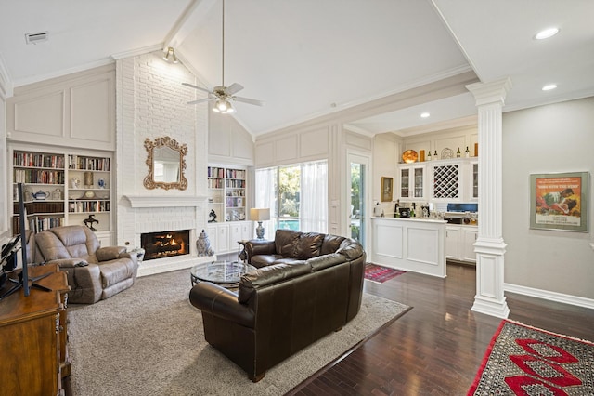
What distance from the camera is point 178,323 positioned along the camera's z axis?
10.5 ft

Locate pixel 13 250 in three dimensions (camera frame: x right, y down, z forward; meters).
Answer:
(-2.27, 0.42, 2.22)

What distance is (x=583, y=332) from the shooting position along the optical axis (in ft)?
9.90

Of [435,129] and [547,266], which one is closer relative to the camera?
[547,266]

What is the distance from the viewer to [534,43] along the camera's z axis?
2.62 meters

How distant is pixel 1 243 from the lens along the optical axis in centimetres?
344

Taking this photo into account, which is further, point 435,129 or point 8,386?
point 435,129

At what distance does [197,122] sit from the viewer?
6199 millimetres

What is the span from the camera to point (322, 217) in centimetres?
593

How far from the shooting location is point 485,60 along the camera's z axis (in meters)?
3.01

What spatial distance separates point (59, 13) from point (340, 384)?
499cm

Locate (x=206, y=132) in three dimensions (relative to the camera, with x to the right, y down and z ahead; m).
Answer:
(-2.08, -1.50, 6.36)

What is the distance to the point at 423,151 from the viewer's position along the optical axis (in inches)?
268

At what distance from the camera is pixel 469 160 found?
5.98 metres

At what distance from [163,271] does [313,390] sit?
14.2 feet

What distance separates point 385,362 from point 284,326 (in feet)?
3.24

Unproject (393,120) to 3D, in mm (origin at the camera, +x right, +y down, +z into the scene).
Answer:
(1802, -1454, 5195)

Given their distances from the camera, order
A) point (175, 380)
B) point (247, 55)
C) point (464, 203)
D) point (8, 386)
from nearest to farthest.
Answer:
point (8, 386), point (175, 380), point (247, 55), point (464, 203)

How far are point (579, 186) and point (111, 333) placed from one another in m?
6.13

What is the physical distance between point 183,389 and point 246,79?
5310 millimetres

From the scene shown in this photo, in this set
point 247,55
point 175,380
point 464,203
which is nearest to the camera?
point 175,380

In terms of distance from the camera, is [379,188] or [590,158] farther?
[379,188]

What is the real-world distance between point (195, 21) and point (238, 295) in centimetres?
485
